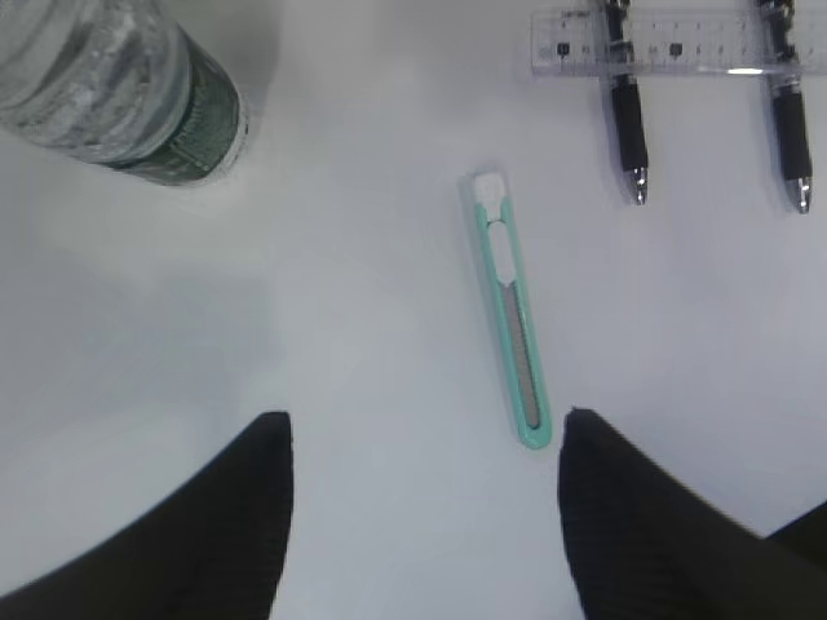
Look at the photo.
Prompt: how much further forward from the gripper tips to the bottle
In centimeters, please.
Response: roughly 9 cm

Prompt: Robot, is the ruler under 60 cm from your finger tips? (Y/N)
Response: Y

Prompt: Should the TCP slide left or right to align with the bottle?
Response: left

